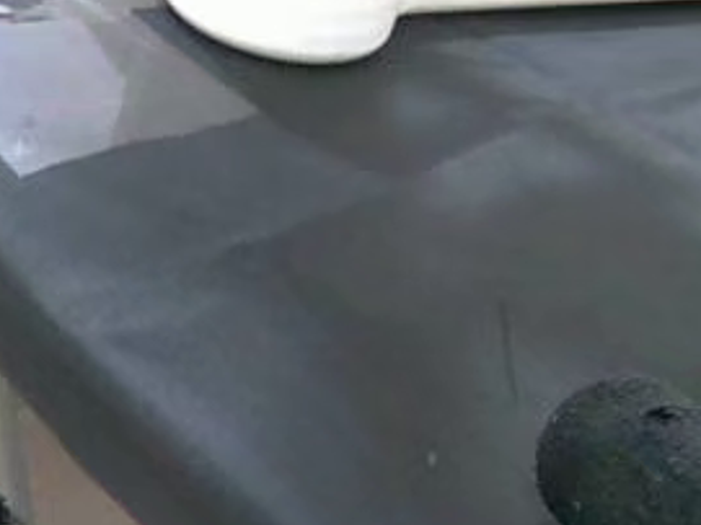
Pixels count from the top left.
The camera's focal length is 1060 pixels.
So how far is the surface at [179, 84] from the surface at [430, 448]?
Close to 4.7 inches.

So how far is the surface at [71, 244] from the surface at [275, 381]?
Close to 1.9 inches.

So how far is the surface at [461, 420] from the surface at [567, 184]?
Close to 3.8 inches.

